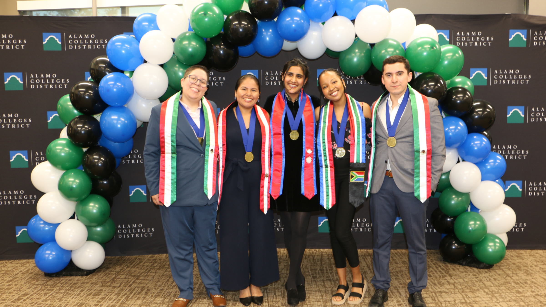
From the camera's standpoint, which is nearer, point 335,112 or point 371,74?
point 335,112

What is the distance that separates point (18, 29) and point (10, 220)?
2.08 meters

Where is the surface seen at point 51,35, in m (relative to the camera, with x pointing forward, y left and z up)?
(3.63, 2.38, 1.27)

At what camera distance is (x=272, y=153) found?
256 cm

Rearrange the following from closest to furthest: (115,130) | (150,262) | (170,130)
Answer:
1. (170,130)
2. (115,130)
3. (150,262)

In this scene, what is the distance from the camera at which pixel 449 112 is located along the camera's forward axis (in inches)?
120

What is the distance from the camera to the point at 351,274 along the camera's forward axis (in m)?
3.16

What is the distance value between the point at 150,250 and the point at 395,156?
2.86 meters

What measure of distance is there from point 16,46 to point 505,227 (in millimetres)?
5335

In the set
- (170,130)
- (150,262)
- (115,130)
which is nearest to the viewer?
(170,130)

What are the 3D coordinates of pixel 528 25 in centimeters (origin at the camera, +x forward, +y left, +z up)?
(368, -279, 140)

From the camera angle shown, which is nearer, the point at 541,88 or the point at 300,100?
the point at 300,100

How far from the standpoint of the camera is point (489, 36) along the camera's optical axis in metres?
3.69

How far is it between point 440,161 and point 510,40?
234 cm

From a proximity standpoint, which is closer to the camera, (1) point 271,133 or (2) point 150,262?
(1) point 271,133

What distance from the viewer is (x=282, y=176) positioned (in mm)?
2566

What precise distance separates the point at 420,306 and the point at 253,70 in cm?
271

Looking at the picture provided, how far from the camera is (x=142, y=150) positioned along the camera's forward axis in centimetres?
373

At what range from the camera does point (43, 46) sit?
363 cm

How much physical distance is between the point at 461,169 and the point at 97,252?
3476 mm

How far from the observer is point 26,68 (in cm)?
364

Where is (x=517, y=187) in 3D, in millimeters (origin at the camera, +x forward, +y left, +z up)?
(3809, -2765, -387)

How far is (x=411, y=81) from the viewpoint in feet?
9.89
